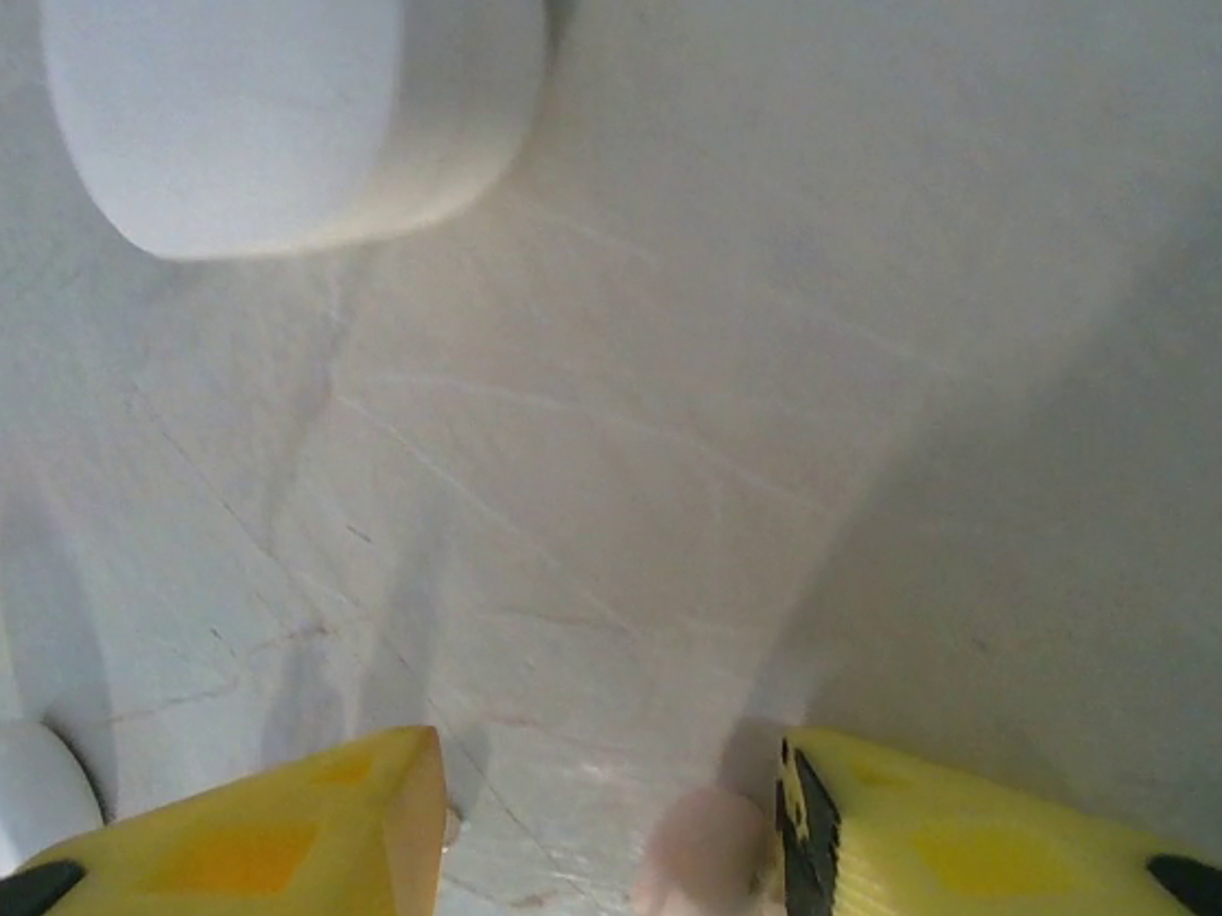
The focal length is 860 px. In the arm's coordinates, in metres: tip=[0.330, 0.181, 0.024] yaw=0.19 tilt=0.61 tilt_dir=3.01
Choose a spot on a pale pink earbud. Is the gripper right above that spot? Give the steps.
Pale pink earbud: at (702, 888)
Going straight down, the gripper lands at: (672, 713)
Gap right in the picture ≈ 0.010 m
Gap up in the picture ≈ -0.013 m
Picture right, in the arm's axes = (cos(yaw), sin(yaw)) = (cos(0.19), sin(0.19)) = (0.982, 0.189)
Picture up, in the arm's axes = (-sin(yaw), cos(yaw)) = (-0.189, 0.982)
Move = gap right * picture right + gap up * picture up = 0.010 * (0.982, 0.189) + (-0.013) * (-0.189, 0.982) = (0.012, -0.011) m
New position = tip + move = (0.330, 0.181) + (0.012, -0.011) = (0.342, 0.170) m
Distance to move = sqrt(0.012^2 + (-0.011)^2) = 0.016 m
Lined up (within 0.02 m)? 0.016 < 0.02, so yes
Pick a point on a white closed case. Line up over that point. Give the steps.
White closed case: at (291, 66)
Going straight down, the gripper lands at: (672, 713)
Gap right in the picture ≈ -0.022 m
Gap up in the picture ≈ 0.070 m
Picture right, in the arm's axes = (cos(yaw), sin(yaw)) = (cos(0.19), sin(0.19)) = (0.982, 0.189)
Picture up, in the arm's axes = (-sin(yaw), cos(yaw)) = (-0.189, 0.982)
Move = gap right * picture right + gap up * picture up = -0.022 * (0.982, 0.189) + 0.070 * (-0.189, 0.982) = (-0.035, 0.065) m
New position = tip + move = (0.330, 0.181) + (-0.035, 0.065) = (0.295, 0.246) m
Distance to move = sqrt((-0.035)^2 + 0.065^2) = 0.074 m
Lined up before moving (within 0.02 m)? 0.074 >= 0.02, so no
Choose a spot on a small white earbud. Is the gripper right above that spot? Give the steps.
Small white earbud: at (14, 794)
Going straight down, the gripper lands at: (672, 713)
Gap right in the picture ≈ -0.177 m
Gap up in the picture ≈ -0.078 m
Picture right, in the arm's axes = (cos(yaw), sin(yaw)) = (cos(0.19), sin(0.19)) = (0.982, 0.189)
Picture up, in the arm's axes = (-sin(yaw), cos(yaw)) = (-0.189, 0.982)
Move = gap right * picture right + gap up * picture up = -0.177 * (0.982, 0.189) + (-0.078) * (-0.189, 0.982) = (-0.159, -0.110) m
New position = tip + move = (0.330, 0.181) + (-0.159, -0.110) = (0.171, 0.071) m
Distance to move = sqrt((-0.159)^2 + (-0.110)^2) = 0.193 m
Lined up (within 0.02 m)? 0.193 >= 0.02, so no
